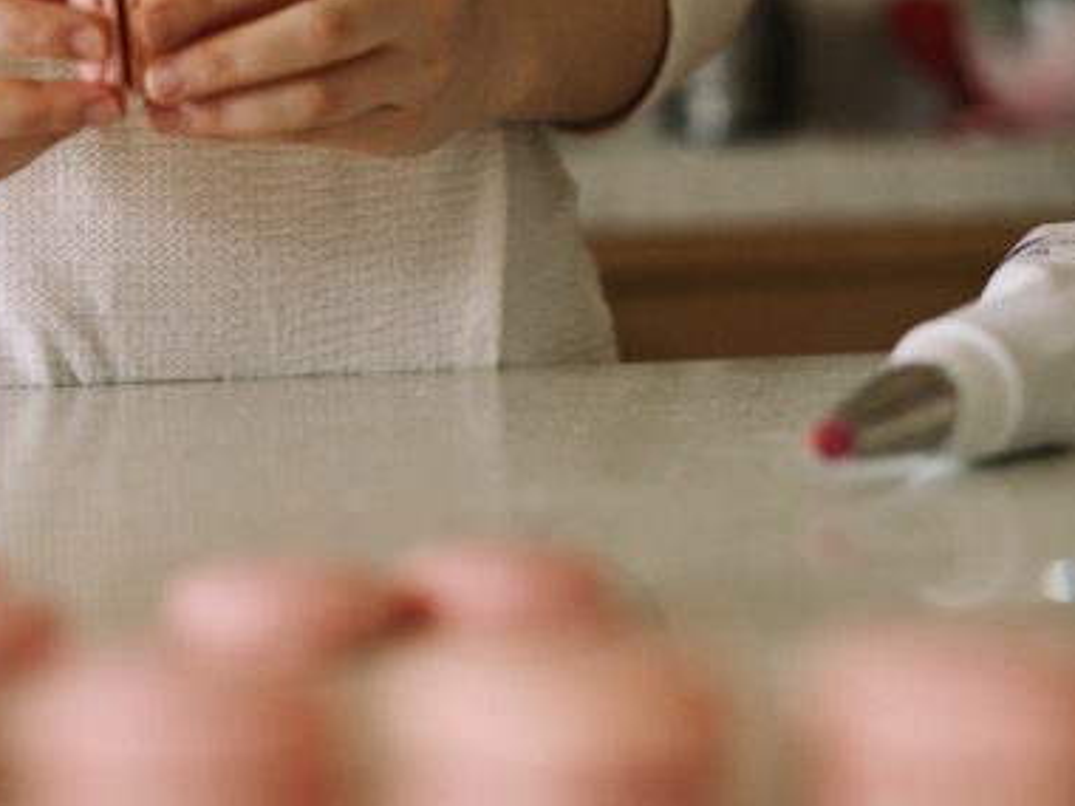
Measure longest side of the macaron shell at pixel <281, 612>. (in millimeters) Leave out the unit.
44
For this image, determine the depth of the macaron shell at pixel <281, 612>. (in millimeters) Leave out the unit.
544
